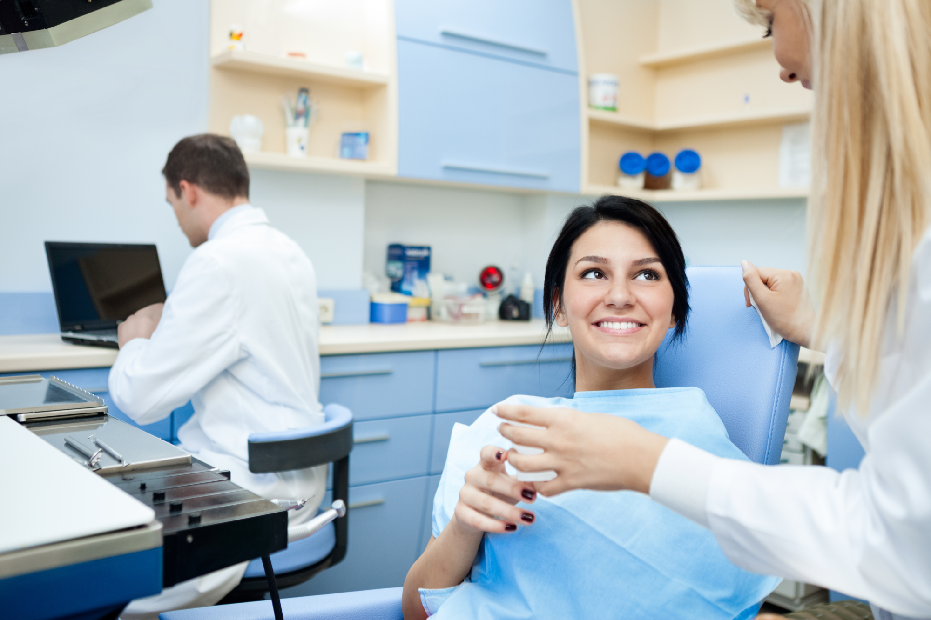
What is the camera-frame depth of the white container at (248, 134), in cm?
249.2
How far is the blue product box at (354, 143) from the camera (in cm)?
274.0
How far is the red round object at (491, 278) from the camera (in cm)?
331.2
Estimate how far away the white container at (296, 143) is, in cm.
259.4
